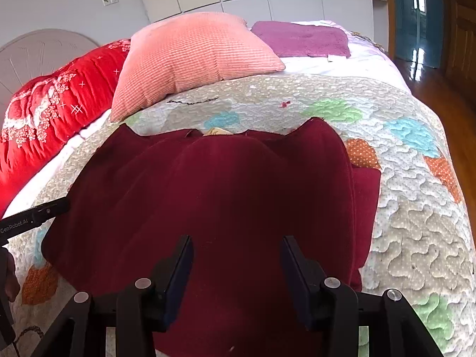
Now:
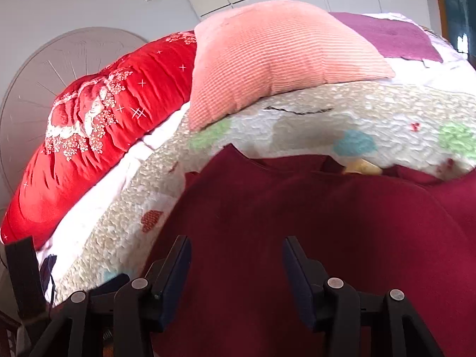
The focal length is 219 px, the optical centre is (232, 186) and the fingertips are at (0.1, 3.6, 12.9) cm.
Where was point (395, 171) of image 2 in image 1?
[244, 134]
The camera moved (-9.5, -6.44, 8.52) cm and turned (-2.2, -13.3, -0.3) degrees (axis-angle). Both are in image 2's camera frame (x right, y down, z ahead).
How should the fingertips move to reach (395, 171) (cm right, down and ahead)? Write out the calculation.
In image 1: (244, 134)
Lens distortion: too large to triangulate
Depth by eye: about 19.0 cm
Right of the camera: about 17.9 cm
Down from the camera: about -1.6 cm
Offset = (right, down, depth) - fingertips = (17.9, -1.6, 19.0) - (0.1, 3.6, 12.9) = (17.8, -5.2, 6.1) cm
Between the fingers? no
